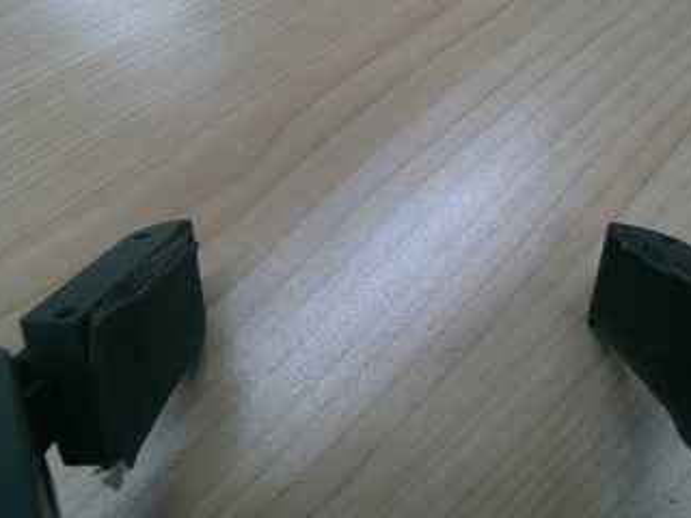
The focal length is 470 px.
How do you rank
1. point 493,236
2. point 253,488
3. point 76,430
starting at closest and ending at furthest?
point 76,430 → point 253,488 → point 493,236

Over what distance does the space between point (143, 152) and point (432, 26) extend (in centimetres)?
8.9

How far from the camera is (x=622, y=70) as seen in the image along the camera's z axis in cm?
13.0

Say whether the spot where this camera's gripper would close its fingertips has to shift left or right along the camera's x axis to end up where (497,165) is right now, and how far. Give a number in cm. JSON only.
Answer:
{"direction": "right", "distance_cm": 2.4}

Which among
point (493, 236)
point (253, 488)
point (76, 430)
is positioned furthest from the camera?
point (493, 236)

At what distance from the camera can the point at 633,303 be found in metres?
0.08

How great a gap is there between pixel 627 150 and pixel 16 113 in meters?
0.16

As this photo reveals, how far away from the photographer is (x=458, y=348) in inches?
3.89

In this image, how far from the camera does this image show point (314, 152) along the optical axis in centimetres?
12.0

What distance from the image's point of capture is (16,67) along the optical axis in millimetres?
132

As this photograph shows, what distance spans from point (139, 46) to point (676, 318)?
0.15 m

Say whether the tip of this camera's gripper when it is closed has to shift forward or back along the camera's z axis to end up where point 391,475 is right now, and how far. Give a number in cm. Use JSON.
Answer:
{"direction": "back", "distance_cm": 2.2}

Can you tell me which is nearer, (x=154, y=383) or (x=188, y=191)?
(x=154, y=383)

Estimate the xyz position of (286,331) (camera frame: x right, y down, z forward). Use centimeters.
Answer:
(-1.3, 1.5, 10.1)

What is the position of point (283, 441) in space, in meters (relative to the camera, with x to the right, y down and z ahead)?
(-0.012, 0.036, 0.092)

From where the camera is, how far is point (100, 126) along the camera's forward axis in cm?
12.4

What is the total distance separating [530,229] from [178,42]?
0.362 feet

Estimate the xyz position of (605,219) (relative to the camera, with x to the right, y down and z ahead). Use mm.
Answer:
(63, -10, 111)

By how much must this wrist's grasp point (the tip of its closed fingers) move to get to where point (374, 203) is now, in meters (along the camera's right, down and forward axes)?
(-0.008, -0.015, 0.002)

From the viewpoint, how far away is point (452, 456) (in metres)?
0.09

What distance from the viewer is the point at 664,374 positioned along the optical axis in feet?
0.24

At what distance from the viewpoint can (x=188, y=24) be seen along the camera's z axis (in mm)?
139

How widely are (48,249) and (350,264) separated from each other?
0.07 m

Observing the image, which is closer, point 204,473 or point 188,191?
point 204,473

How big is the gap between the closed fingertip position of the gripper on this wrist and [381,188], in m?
0.02

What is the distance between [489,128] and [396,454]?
0.08 meters

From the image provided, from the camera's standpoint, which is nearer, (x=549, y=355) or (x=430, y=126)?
(x=549, y=355)
